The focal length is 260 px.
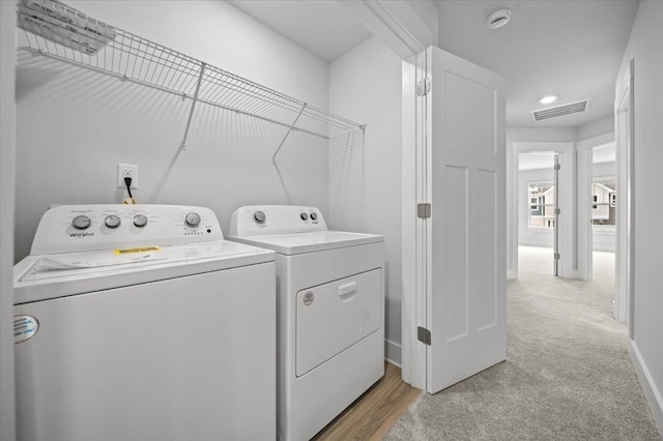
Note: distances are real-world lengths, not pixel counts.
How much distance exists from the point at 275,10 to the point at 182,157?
3.72 feet

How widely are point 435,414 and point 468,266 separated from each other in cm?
80

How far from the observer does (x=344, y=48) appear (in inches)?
81.6

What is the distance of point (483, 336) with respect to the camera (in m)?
1.63

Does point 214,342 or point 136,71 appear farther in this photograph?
point 136,71

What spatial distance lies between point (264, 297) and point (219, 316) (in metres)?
0.17

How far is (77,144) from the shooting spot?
1.16 meters

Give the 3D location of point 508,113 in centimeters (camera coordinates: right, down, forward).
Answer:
(243, -148, 361)

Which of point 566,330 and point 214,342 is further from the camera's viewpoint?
point 566,330

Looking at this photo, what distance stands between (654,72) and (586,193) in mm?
3270

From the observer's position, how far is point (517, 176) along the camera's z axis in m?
4.20

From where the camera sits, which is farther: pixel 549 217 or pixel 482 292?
pixel 549 217

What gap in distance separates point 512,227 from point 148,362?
15.7ft

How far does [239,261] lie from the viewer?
91 centimetres

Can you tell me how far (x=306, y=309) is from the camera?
111 centimetres

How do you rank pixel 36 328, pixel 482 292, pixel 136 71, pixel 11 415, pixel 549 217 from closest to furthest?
pixel 11 415 → pixel 36 328 → pixel 136 71 → pixel 482 292 → pixel 549 217

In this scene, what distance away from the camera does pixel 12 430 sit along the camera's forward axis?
49 cm

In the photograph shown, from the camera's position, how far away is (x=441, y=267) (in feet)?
4.78

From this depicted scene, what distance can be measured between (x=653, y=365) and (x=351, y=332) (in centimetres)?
156

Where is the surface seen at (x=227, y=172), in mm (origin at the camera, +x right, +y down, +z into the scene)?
(-656, -303, 1650)

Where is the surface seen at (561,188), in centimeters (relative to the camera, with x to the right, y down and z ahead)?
(359, -49, 409)

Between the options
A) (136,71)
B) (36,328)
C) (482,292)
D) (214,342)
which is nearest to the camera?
(36,328)

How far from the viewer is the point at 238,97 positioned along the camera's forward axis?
1.67 metres
